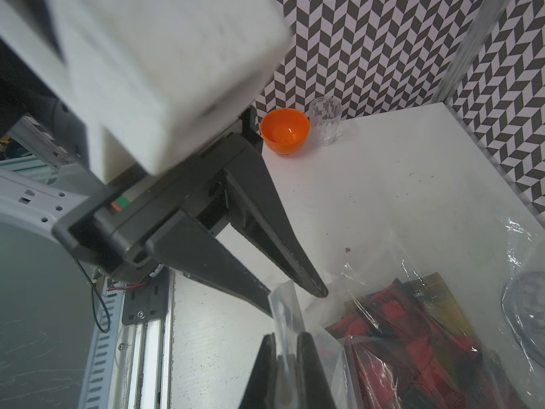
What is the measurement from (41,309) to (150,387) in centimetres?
24.7

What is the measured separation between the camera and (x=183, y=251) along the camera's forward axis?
0.315 ft

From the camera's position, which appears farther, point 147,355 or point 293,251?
point 147,355

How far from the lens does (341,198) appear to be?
503mm

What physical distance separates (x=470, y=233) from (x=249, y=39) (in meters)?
0.57

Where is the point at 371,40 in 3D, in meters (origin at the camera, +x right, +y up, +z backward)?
(0.210, 0.324, -0.504)

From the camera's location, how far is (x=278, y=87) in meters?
0.55

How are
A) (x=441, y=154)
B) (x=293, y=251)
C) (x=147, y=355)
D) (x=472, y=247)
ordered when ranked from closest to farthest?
(x=293, y=251), (x=147, y=355), (x=472, y=247), (x=441, y=154)

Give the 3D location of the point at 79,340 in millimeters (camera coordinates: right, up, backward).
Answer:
(-320, -210, -360)

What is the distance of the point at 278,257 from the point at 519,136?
64.9cm

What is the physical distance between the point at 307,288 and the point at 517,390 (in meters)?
0.42

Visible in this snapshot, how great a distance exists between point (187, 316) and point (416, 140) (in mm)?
625

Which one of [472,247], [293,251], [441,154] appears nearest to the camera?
[293,251]

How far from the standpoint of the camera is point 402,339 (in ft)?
1.17

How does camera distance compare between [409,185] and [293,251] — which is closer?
[293,251]

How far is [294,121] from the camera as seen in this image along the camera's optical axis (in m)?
0.57

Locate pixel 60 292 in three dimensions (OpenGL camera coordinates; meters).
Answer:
(-0.389, -0.150, -0.398)

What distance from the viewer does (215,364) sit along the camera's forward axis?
34.4cm

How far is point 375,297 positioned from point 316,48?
47.5 cm

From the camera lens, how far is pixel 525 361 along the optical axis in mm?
342

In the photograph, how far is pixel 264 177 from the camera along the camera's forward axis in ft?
0.39

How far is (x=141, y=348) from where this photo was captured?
355 mm
